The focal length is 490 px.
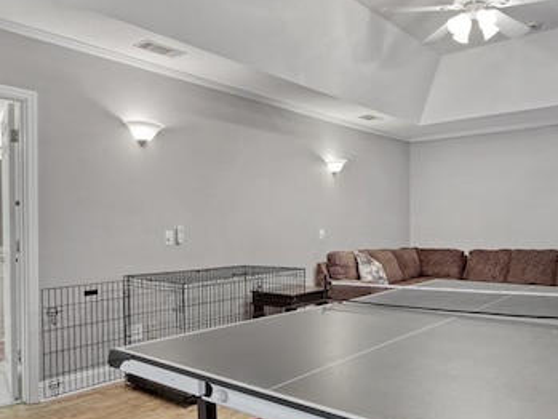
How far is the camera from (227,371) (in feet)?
4.91

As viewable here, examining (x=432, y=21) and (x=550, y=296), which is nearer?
(x=550, y=296)

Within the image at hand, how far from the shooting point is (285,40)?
408 cm

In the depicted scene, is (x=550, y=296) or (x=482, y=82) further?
(x=482, y=82)

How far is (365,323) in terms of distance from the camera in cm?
216

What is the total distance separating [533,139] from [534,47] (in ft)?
5.39

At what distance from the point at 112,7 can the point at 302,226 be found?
3.02 metres

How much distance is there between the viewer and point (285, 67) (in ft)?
13.8

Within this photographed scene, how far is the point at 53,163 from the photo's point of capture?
369cm

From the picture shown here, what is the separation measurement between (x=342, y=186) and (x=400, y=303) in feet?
11.5

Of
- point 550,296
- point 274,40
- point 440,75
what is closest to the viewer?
point 550,296

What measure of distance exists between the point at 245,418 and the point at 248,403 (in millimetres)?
2057

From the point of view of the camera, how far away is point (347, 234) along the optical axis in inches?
243

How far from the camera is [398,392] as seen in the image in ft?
4.11

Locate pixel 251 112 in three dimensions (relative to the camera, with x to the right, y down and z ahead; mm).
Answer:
(-248, -956, 5037)

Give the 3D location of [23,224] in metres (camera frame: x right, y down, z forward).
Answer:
(-1.70, 0.11, 3.54)

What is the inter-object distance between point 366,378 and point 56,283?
2916 mm

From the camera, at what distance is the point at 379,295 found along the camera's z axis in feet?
9.98

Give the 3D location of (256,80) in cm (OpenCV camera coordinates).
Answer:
(-18, -112, 444)

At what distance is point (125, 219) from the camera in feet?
13.3

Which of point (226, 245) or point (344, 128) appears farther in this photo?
point (344, 128)

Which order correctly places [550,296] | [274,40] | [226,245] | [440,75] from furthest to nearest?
[440,75]
[226,245]
[274,40]
[550,296]

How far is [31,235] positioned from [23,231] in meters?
0.06
